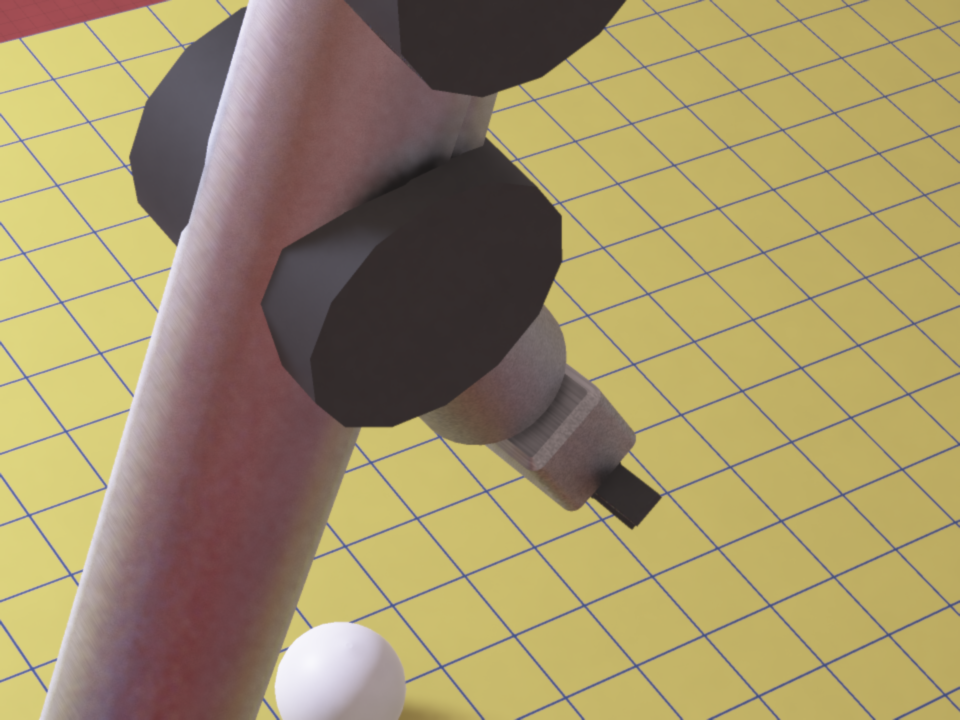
Query: Report the depth value at the spot at (121,187). A rough figure will do. Don't use digits.
Result: one hundred seventy-five centimetres
Query: Is the spot at (530,275) at a shallower depth than the spot at (338,674)? Answer yes or no.
Result: yes
Query: does the spot at (149,680) sit closer to the lens than the spot at (350,710) does
Answer yes or no.
Result: yes
Query: Let me know the depth of the spot at (373,688). A rough figure will do. Don't use digits.
Result: one hundred thirty-nine centimetres
Query: Estimate the camera's range to the spot at (534,505). A rough figure will do. Don't use digits.
Result: one hundred sixty centimetres
Query: I want to know how far the spot at (121,187) is from the spot at (373,688). A rough figure will do. Don't use digits.
Result: fifty centimetres
